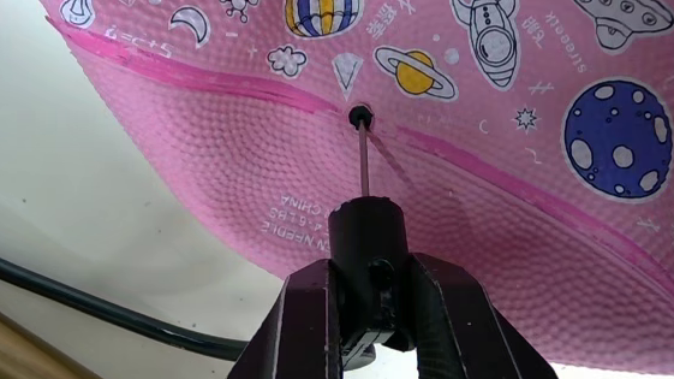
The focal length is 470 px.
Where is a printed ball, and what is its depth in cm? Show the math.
Pixel: (619, 136)
Edges: (618, 81), (618, 197)
Apparent span = 197 - 81 = 116 px
Physical span ≈ 2.2 cm
Distance from the camera = focal length × physical span / apparent span = 470 × 2.2 / 116 = 8.9 cm
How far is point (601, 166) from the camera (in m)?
0.09
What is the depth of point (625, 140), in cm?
8.7
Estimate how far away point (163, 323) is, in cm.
18.2
